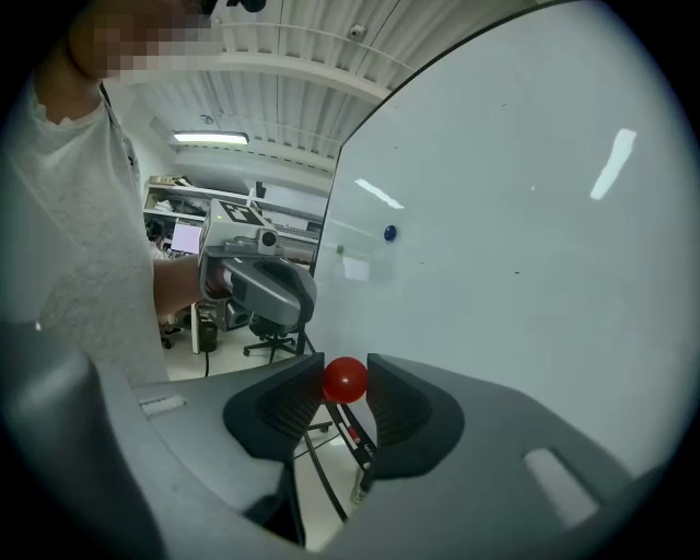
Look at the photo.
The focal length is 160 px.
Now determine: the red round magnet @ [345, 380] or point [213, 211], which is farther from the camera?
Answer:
point [213, 211]
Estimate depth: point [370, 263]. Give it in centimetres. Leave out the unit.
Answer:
35.7
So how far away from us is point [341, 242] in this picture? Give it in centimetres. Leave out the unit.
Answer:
49.7
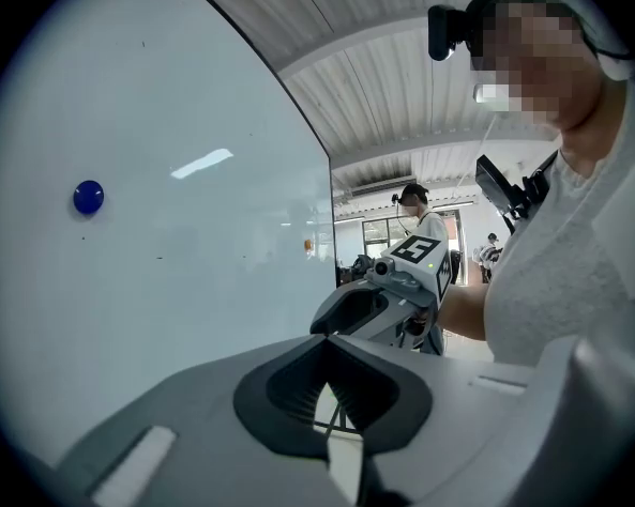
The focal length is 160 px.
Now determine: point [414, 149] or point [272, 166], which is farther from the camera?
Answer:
point [414, 149]
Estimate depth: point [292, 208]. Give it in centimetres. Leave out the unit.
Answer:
42.6
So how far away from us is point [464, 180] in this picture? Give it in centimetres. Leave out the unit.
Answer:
297.9
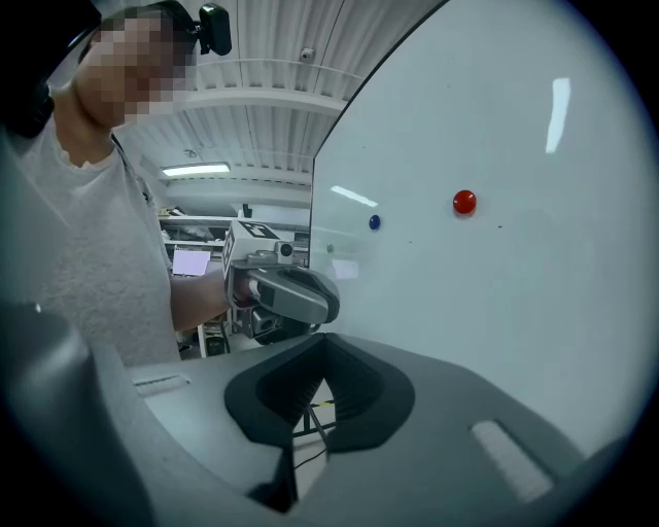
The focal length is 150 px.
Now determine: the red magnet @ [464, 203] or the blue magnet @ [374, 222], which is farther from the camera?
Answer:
blue magnet
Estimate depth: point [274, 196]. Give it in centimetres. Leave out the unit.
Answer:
286.5
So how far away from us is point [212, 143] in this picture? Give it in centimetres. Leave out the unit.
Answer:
161.6
